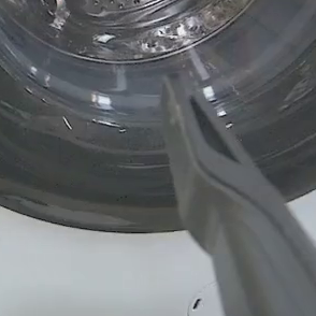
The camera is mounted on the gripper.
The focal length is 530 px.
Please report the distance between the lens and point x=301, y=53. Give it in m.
0.472
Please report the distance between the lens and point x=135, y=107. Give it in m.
0.488
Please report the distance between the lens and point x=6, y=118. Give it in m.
0.423
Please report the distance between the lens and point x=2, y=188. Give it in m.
0.449
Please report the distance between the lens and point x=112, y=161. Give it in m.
0.467
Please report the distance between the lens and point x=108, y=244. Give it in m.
0.568
